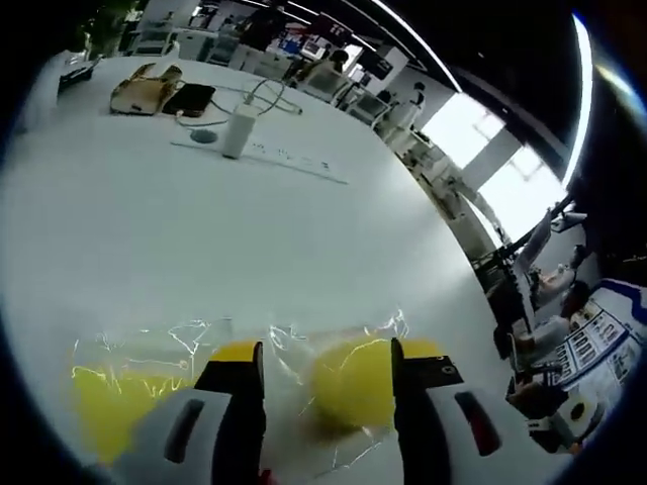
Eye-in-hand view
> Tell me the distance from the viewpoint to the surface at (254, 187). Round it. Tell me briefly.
Roughly 24 cm.
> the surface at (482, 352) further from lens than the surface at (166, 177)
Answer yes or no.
yes
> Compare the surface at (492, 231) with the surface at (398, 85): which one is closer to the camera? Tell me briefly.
It's the surface at (492, 231).
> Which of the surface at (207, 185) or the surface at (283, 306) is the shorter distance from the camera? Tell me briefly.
The surface at (283, 306) is closest.
